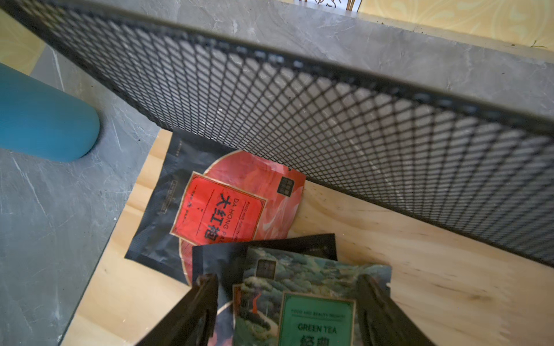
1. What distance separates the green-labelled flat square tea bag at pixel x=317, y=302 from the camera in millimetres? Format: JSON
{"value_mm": 96}
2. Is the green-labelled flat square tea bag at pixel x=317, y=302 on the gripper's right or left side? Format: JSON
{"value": "right"}
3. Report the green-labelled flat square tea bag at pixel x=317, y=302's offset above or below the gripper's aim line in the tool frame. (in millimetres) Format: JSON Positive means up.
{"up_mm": -7}
